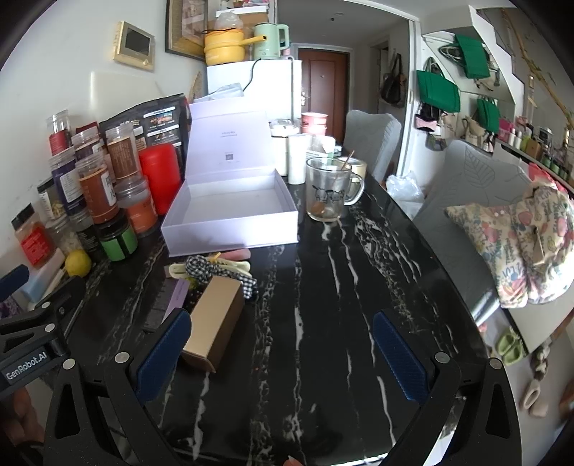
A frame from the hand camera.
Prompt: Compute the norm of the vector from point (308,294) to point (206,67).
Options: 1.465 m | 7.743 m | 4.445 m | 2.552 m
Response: 1.465 m

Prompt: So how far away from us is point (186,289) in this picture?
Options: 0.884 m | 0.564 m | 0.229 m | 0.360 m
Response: 0.229 m

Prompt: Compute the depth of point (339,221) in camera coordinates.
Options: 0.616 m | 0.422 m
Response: 0.422 m

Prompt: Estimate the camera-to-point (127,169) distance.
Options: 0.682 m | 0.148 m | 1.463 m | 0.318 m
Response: 0.318 m

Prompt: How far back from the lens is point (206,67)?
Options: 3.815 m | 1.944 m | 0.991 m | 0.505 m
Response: 0.991 m

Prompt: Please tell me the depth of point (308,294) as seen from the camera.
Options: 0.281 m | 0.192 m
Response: 0.281 m

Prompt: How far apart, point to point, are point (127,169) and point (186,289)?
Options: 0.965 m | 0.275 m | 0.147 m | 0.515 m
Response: 0.275 m

